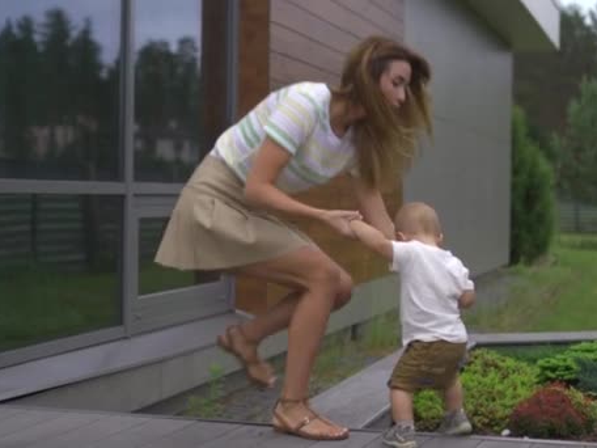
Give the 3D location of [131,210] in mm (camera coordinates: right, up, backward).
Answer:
(-889, 73, -6268)

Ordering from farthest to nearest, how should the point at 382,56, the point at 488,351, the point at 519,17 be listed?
the point at 519,17 → the point at 488,351 → the point at 382,56

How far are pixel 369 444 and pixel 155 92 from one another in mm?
3177

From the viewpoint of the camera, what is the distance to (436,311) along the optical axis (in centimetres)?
405

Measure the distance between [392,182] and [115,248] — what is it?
2205mm

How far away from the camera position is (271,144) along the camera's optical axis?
389 cm

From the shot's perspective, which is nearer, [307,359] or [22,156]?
[307,359]

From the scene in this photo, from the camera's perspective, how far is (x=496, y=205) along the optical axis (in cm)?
1819

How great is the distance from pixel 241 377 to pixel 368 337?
227cm

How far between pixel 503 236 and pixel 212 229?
50.4 ft

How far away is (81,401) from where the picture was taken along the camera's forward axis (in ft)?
16.6

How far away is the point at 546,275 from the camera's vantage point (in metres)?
18.6

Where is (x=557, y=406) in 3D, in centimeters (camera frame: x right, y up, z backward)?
(101, -72, -457)

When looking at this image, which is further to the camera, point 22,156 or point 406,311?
point 22,156

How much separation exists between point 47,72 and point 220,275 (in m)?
2.13

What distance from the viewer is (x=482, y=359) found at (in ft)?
20.6

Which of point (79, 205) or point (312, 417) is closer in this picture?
point (312, 417)

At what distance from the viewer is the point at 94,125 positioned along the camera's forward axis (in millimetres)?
5987

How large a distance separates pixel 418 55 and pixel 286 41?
366 centimetres

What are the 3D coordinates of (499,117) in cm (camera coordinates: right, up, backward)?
(322, 171, -1867)

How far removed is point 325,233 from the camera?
8.19 m

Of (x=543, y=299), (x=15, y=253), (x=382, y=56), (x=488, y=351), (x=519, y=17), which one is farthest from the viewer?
(x=519, y=17)

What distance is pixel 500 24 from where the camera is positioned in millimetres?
18032
